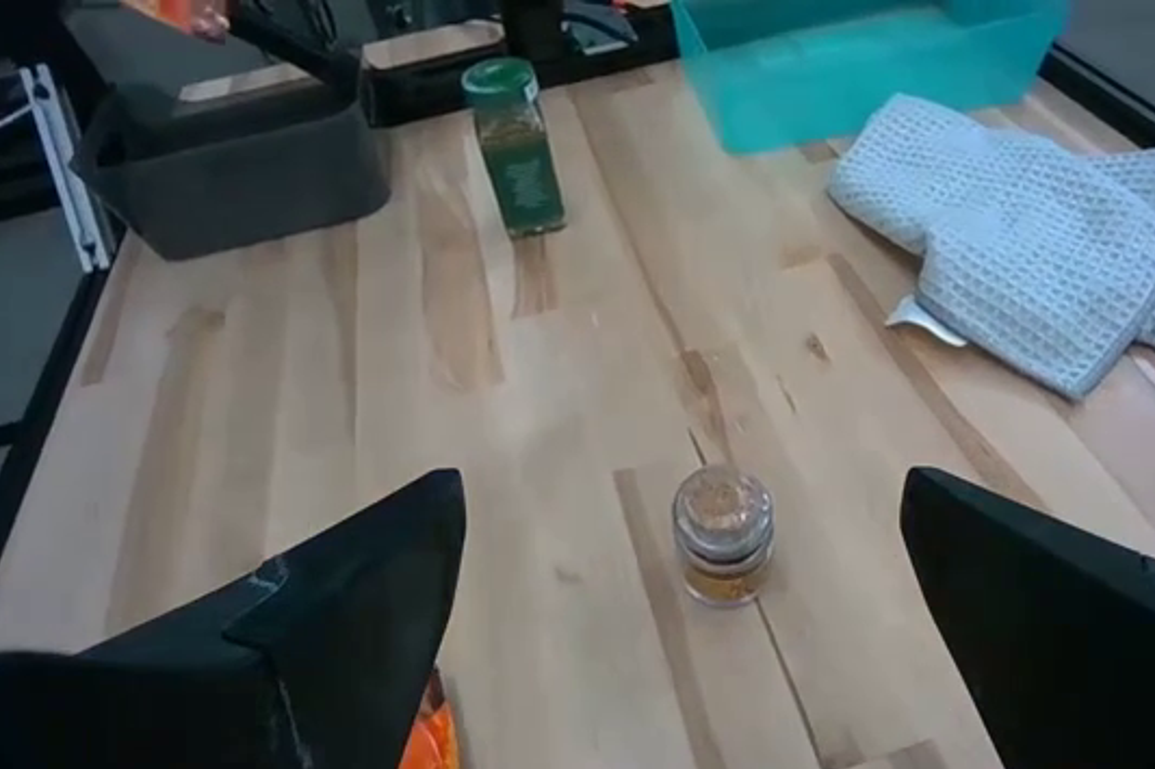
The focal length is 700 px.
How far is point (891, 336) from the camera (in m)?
0.393
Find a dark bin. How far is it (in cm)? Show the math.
Position in the image: (230, 172)
Opposite edges: (91, 188), (367, 125)
Size in pixels = √((367 − 91)² + (188 − 125)²) = 283 px
Real size ≈ 19.0 cm
Depth = focal length × real size / size in pixels = 700 × 19.0 / 283 = 47.0 cm
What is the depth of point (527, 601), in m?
0.317
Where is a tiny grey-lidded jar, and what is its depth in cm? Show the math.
Position in the image: (720, 510)
Opposite edges: (675, 536), (772, 536)
Size in pixels = 772 − 675 = 97 px
Real size ≈ 3.8 cm
Depth = focal length × real size / size in pixels = 700 × 3.8 / 97 = 27.4 cm
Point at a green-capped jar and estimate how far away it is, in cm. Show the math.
Position in the image: (499, 79)
Opposite edges: (493, 58), (541, 229)
Size in pixels = √((541 − 493)² + (229 − 58)²) = 178 px
Real size ≈ 11.0 cm
Depth = focal length × real size / size in pixels = 700 × 11.0 / 178 = 43.3 cm
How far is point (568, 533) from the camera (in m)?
0.336
